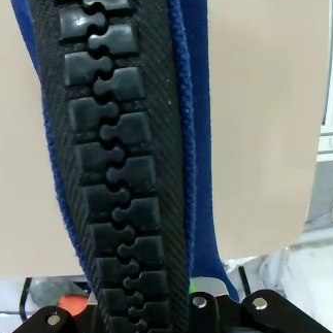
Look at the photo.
So how far away from us is the navy pouch at (x=111, y=161) in this picture?
(A) 12.4 cm
(B) 5.9 cm
(C) 2.8 cm
(D) 26.0 cm
(B)
So how far away from us is the point at (x=324, y=298) in this picture?
(A) 91.8 cm
(B) 59.9 cm
(C) 140.5 cm
(C)
So how far away from us is the point at (x=257, y=46) in this picture?
(A) 19.1 cm
(B) 30.3 cm
(B)
